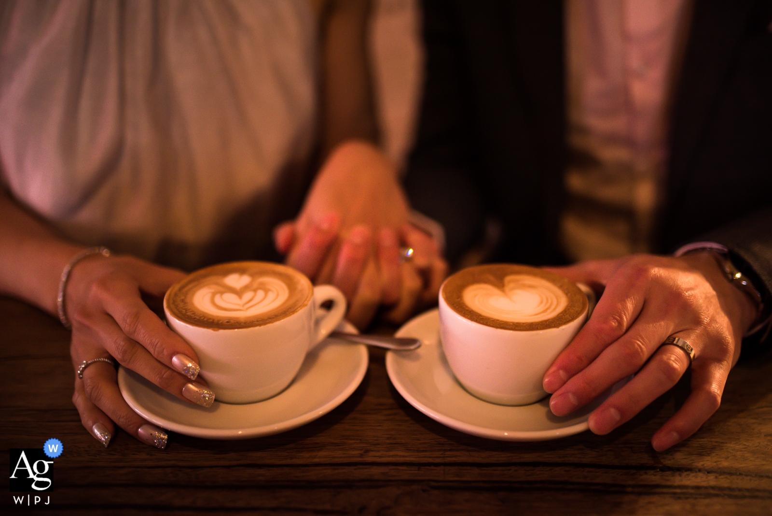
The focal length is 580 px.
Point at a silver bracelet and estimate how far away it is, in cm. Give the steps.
Position in the image: (67, 277)
Edge pixels: (59, 319), (90, 247)
Size in the image = sqrt((90 - 59)**2 + (319 - 247)**2) = 78 px
Actual size ~ 5.5 cm
Depth = focal length * actual size / size in the image = 580 * 5.5 / 78 = 40.9 cm
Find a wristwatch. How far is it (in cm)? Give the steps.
Position in the image: (737, 277)
Edge pixels: (712, 250), (763, 310)
Size in the image = sqrt((763 - 712)**2 + (310 - 250)**2) = 79 px
Actual size ~ 5.1 cm
Depth = focal length * actual size / size in the image = 580 * 5.1 / 79 = 37.4 cm
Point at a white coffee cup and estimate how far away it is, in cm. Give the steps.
Position in the image: (259, 348)
Edge pixels: (199, 371), (344, 314)
Size in the image = sqrt((344 - 199)**2 + (371 - 314)**2) = 156 px
Actual size ~ 9.0 cm
Depth = focal length * actual size / size in the image = 580 * 9.0 / 156 = 33.5 cm
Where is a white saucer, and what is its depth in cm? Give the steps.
Position in the image: (259, 416)
Edge pixels: (139, 414), (364, 377)
Size in the image = sqrt((364 - 139)**2 + (414 - 377)**2) = 228 px
Actual size ~ 13.4 cm
Depth = focal length * actual size / size in the image = 580 * 13.4 / 228 = 34.1 cm
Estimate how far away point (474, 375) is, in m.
0.342
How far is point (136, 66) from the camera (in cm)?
55.6
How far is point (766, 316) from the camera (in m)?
0.377
